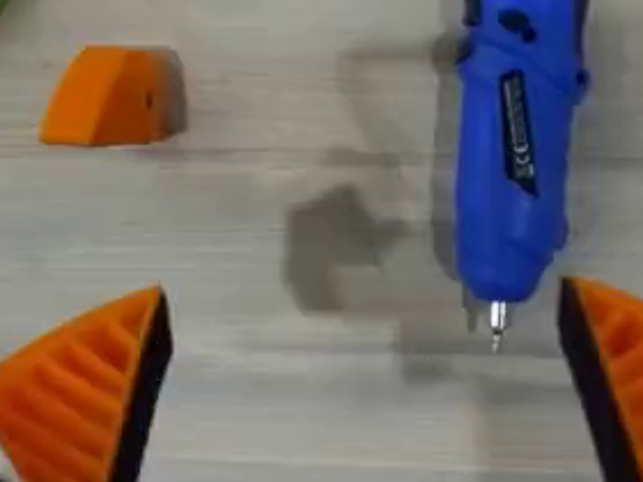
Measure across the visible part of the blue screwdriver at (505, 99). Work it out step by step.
Actual span ≈ 4.9 cm
Opposite edges: (463, 99), (582, 100)
Apparent span = √((582 - 463)² + (100 - 99)²) = 119 px
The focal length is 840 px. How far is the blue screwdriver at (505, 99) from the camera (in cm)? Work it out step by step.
Distance = focal length × actual span / apparent span = 840 × 4.9 / 119 = 34.6 cm
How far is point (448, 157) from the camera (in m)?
0.382
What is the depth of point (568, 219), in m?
0.383
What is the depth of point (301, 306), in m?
0.397
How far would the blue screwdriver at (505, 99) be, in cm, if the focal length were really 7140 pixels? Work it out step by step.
Distance = focal length × actual span / apparent span = 7140 × 4.9 / 119 = 294.0 cm
